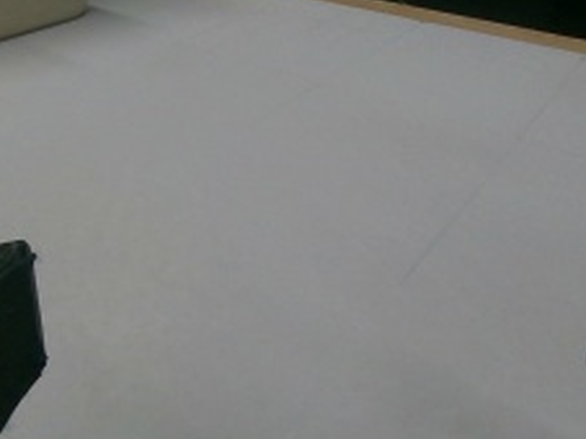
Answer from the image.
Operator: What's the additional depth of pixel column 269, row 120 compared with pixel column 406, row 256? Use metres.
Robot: My estimate is 0.091 m.
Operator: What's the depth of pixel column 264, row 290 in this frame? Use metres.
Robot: Estimated at 0.195 m.
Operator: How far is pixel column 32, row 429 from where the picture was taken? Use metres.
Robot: I'd estimate 0.146 m.
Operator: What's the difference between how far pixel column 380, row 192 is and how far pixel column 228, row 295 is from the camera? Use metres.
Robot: Depth difference is 0.057 m.
